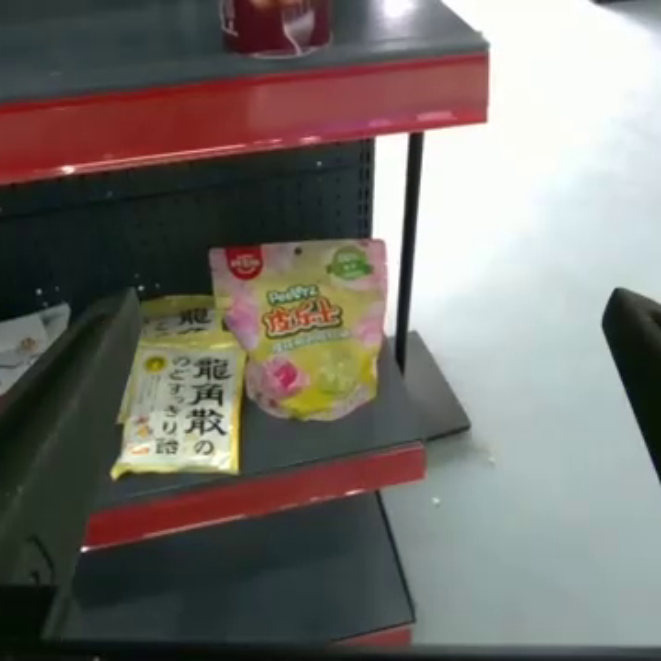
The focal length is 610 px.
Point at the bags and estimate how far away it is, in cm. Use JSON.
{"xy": [296, 331], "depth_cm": 62.9}
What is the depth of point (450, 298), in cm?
160.9
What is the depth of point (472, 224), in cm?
180.9
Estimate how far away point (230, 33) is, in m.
0.344
